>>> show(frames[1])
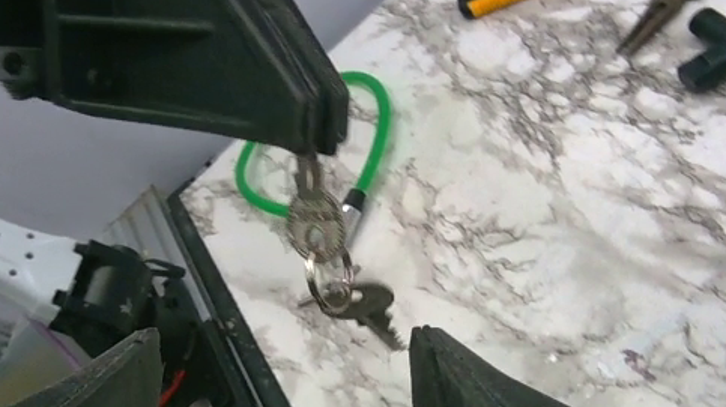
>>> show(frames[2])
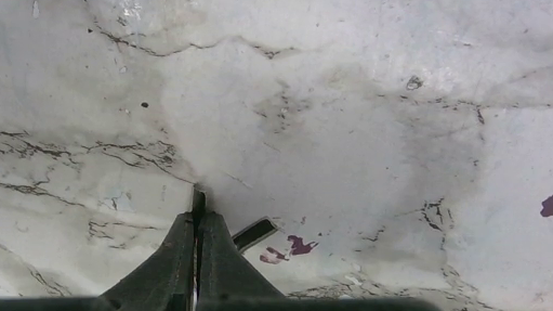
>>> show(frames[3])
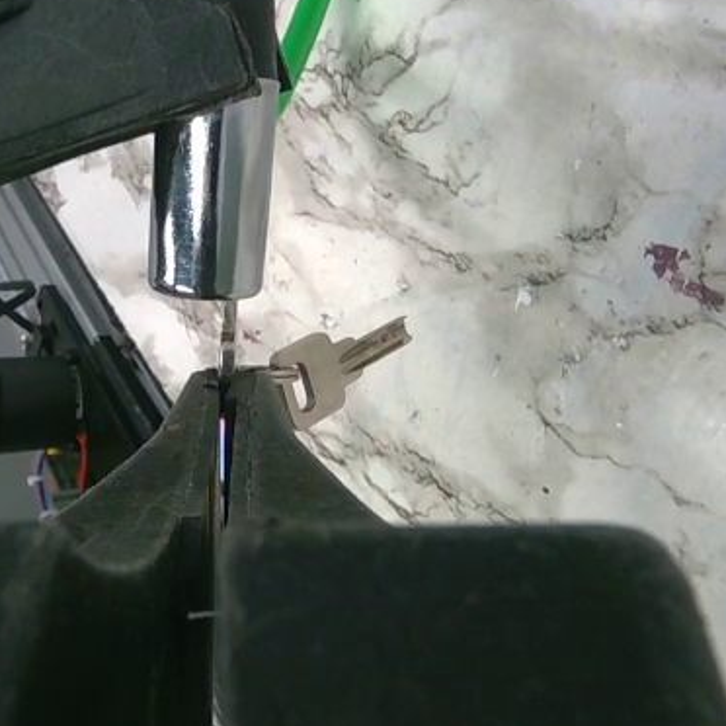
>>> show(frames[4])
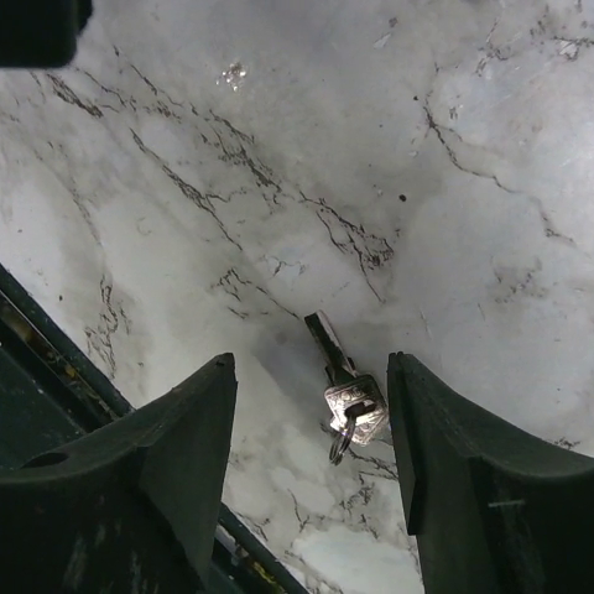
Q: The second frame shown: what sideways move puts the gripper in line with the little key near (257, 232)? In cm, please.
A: 1.8 centimetres to the right
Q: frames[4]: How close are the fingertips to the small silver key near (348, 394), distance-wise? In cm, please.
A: 1.9 centimetres
